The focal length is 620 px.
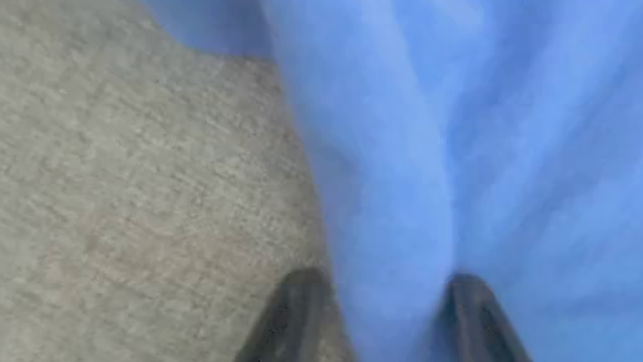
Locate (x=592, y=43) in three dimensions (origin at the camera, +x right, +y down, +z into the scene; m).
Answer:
(0.041, -0.021, 0.092)

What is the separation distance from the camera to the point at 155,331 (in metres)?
0.093

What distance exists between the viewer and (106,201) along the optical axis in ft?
0.305

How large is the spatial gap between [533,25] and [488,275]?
3.8 centimetres

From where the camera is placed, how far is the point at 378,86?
7.8cm

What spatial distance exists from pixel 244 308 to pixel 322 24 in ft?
0.142

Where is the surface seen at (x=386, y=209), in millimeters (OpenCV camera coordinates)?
(9, 4, 81)

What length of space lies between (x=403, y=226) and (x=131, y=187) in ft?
0.134

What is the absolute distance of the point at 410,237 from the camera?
0.082m

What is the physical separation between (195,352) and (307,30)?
0.164 ft

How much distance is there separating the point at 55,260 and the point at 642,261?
8.8 cm

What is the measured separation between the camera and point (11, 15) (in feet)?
0.309

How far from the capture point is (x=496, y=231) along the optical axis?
91 millimetres

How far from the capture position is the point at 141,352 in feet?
0.304

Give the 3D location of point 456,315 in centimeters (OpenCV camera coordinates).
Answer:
(1.9, 1.8, 8.3)

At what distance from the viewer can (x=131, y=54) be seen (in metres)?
0.094

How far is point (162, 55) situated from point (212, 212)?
0.024 metres

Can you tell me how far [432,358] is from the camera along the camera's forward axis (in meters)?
0.090
